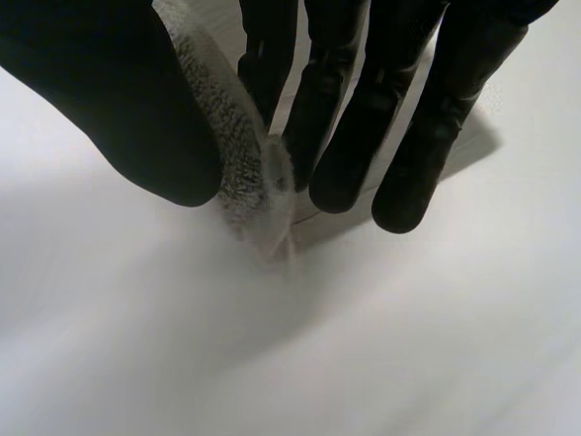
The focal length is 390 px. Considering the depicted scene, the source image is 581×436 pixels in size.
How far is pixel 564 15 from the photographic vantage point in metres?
0.50

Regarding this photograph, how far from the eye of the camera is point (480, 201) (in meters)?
0.42

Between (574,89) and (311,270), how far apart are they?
0.40m

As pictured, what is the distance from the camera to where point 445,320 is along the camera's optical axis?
0.39 metres

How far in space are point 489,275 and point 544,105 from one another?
0.22 metres

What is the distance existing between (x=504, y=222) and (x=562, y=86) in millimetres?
199

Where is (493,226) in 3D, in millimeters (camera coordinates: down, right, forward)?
(9, 215, 417)

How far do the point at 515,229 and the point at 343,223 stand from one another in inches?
7.52

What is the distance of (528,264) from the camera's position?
1.364ft

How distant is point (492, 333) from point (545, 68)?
0.32 metres

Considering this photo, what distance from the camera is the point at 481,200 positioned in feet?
1.38

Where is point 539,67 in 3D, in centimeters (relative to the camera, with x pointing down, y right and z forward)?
(-18.0, 29.9, 47.3)

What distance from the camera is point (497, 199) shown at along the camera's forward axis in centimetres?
42.5

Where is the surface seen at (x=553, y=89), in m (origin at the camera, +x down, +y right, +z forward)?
(-0.153, 0.313, 0.471)

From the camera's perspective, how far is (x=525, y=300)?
406mm

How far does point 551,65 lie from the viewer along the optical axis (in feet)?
1.57

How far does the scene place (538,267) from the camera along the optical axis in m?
0.42
